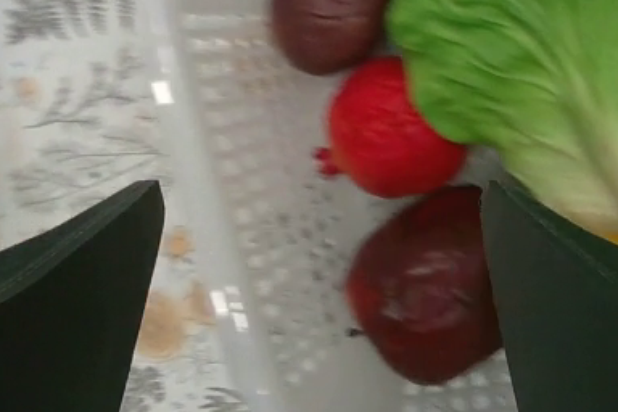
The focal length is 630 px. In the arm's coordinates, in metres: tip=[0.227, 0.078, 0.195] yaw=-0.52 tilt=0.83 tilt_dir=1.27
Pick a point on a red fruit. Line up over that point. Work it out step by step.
Red fruit: pixel (382, 134)
Where the gripper would land: (390, 143)
Offset right in the picture: about -0.003 m
Offset up in the picture: about 0.004 m
Picture right, in the arm's axes = (cos(yaw), sin(yaw)) = (cos(-0.52), sin(-0.52)) = (0.868, -0.497)
Picture up, in the arm's axes = (-sin(yaw), cos(yaw)) = (0.497, 0.868)
Move = offset right * picture right + offset up * picture up = -0.003 * (0.868, -0.497) + 0.004 * (0.497, 0.868) = (-0.001, 0.005) m
Target = tip + move = (0.227, 0.078) + (-0.001, 0.005) = (0.226, 0.083) m
Distance to move = sqrt((-0.001)^2 + 0.005^2) = 0.005 m
Lined up to begin with (within 0.02 m)? 0.005 < 0.02, so yes
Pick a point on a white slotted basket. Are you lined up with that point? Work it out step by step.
White slotted basket: pixel (205, 127)
Where the gripper would land: (390, 143)
Offset right in the picture: about -0.071 m
Offset up in the picture: about 0.008 m
Picture right, in the arm's axes = (cos(yaw), sin(yaw)) = (cos(-0.52), sin(-0.52)) = (0.868, -0.497)
Picture up, in the arm's axes = (-sin(yaw), cos(yaw)) = (0.497, 0.868)
Move = offset right * picture right + offset up * picture up = -0.071 * (0.868, -0.497) + 0.008 * (0.497, 0.868) = (-0.058, 0.042) m
Target = tip + move = (0.227, 0.078) + (-0.058, 0.042) = (0.169, 0.120) m
Distance to move = sqrt((-0.058)^2 + 0.042^2) = 0.072 m
Lined up (within 0.02 m)? 0.072 >= 0.02, so no
